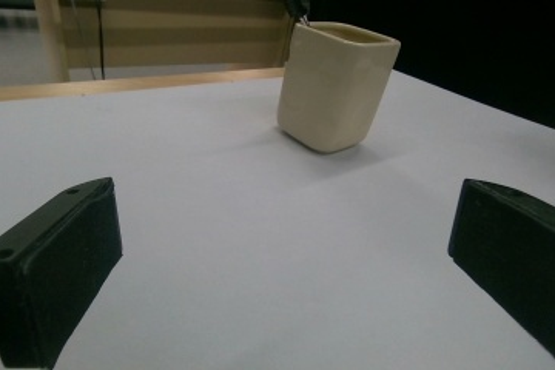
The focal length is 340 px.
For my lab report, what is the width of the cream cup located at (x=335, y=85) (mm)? It measures about 98 millimeters.
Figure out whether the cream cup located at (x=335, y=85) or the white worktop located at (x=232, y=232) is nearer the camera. Looks like the white worktop.
